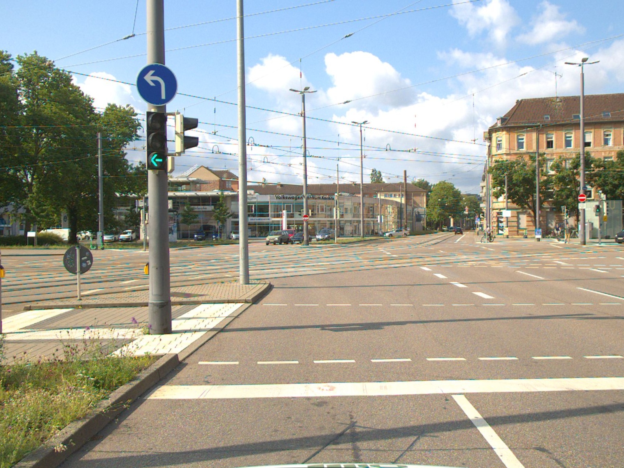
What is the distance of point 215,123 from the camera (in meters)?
27.1

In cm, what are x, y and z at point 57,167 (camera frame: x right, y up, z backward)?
(-3164, 794, -7907)

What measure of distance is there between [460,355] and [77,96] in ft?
243

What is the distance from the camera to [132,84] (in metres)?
9.22

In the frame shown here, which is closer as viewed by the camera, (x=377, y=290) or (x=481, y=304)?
(x=481, y=304)

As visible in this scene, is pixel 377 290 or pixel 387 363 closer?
pixel 387 363

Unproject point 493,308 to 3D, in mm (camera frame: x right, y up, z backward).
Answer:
(3807, -1487, -13169)

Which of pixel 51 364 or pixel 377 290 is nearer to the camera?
pixel 51 364

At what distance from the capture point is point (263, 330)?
986 cm

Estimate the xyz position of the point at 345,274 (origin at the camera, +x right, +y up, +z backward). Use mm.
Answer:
(1170, -1344, -21867)

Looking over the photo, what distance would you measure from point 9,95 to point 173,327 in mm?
56285

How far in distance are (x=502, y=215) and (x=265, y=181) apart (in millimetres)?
33354

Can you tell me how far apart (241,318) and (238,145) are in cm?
661

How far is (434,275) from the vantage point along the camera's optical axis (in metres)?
21.5

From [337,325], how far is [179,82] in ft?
14.6

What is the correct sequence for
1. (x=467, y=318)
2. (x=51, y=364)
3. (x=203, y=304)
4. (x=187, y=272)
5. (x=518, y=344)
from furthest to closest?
(x=187, y=272) > (x=203, y=304) > (x=467, y=318) > (x=518, y=344) > (x=51, y=364)

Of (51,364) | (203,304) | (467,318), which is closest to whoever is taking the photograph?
(51,364)

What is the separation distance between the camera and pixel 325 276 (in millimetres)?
20802

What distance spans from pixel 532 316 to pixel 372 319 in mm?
3117

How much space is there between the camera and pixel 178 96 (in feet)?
31.1

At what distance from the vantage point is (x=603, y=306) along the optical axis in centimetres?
1341

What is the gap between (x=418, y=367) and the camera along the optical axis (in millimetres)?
7327

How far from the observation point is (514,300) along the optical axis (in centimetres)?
1461
